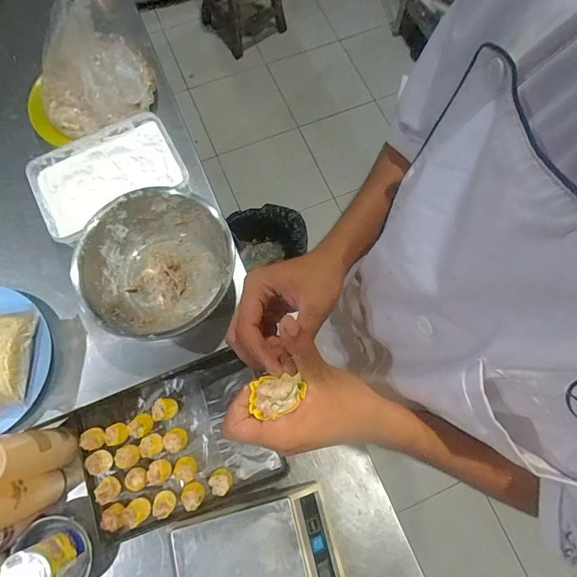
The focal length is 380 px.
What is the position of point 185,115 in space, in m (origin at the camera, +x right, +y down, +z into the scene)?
(-0.466, -0.783, 1.742)

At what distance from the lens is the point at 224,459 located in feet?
2.14

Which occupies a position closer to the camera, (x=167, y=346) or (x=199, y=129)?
(x=167, y=346)

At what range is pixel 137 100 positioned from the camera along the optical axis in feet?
2.22

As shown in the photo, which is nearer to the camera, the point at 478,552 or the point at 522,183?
the point at 522,183

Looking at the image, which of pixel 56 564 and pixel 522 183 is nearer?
pixel 522 183

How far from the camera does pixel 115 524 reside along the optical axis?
1.970 feet

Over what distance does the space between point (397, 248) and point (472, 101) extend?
0.12 meters

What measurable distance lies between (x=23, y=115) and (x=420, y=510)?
155.6cm

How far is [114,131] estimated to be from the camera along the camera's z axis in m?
0.66

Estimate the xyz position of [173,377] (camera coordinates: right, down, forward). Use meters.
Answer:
(-0.202, 0.158, 0.677)

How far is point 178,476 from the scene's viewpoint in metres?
0.61

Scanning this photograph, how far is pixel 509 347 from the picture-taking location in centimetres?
25.2

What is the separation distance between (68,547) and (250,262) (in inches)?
36.12

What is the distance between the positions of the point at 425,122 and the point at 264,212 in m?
0.95

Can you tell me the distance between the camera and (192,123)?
1743mm

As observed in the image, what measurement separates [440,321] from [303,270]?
0.13 meters

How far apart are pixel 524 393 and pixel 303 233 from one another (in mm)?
1056

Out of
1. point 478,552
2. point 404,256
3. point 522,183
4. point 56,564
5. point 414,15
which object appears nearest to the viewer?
point 522,183

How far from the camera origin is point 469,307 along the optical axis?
10.38 inches

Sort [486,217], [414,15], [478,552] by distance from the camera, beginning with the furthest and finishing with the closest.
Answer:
[414,15] → [478,552] → [486,217]

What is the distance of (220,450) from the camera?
65.5 centimetres

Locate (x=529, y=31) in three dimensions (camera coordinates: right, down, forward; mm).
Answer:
(142, -152, 226)
